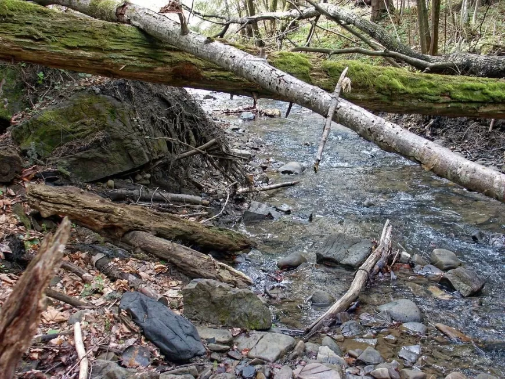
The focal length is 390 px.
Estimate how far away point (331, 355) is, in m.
3.44
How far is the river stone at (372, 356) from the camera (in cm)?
350.6
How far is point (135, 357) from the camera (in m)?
3.02
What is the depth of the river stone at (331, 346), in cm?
367.6
